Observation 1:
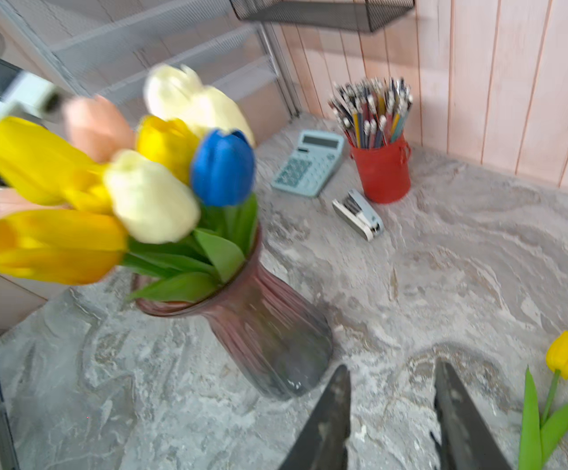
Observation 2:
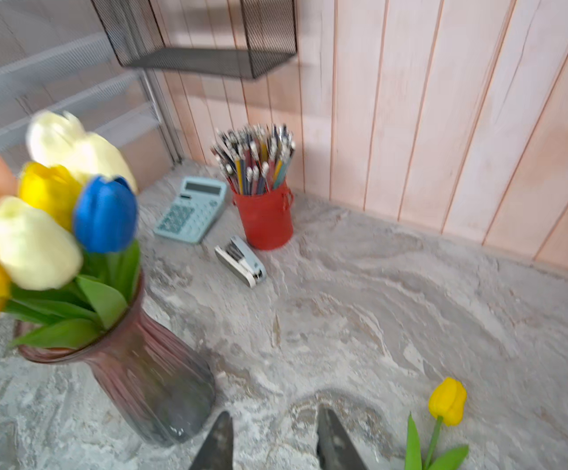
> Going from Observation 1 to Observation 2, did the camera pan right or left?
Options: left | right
right
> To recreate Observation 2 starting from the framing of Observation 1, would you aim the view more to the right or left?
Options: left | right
right
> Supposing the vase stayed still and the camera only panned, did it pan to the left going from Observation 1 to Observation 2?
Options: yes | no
no
